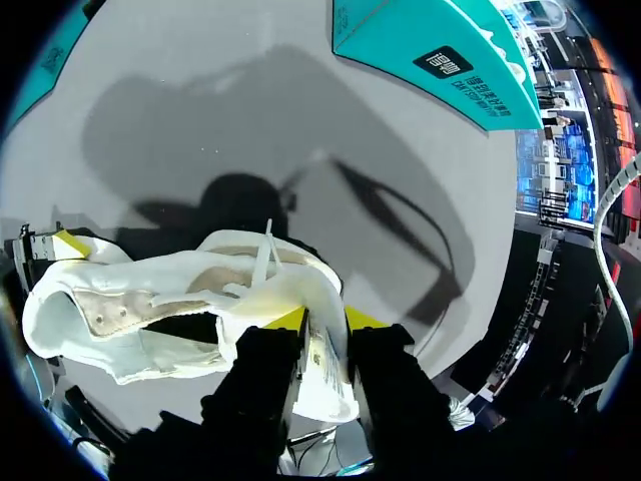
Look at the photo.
1. Guess how far the spot at pixel [477, 340] is from the lens. No need to be exact. Reply in plain English.
Roughly 0.49 m.
2. Can you tell me whether the spot at pixel [466, 248] or the spot at pixel [338, 51] is closer to the camera? Reply in plain English.
Looks like the spot at pixel [338, 51].
3. Roughly how much farther back than the spot at pixel [208, 146] is the spot at pixel [445, 343]? No need to be exact. Reply in plain English.
by 0.22 m
